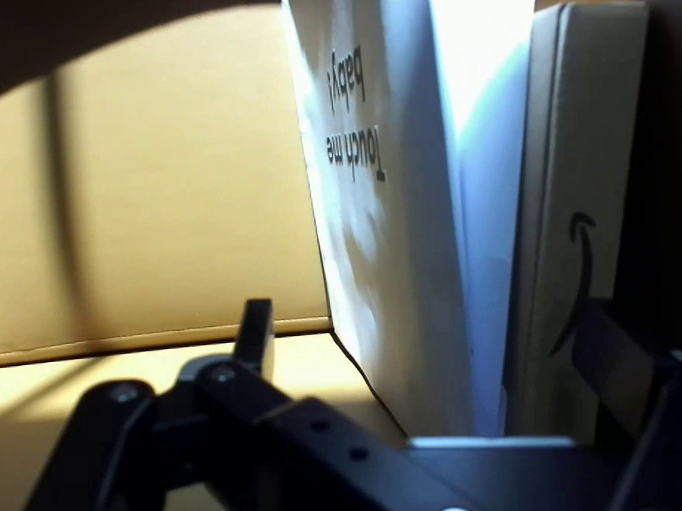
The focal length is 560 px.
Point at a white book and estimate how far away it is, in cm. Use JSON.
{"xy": [586, 33], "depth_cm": 15.7}
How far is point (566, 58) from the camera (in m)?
0.158
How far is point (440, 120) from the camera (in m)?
0.169
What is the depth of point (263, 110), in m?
0.380
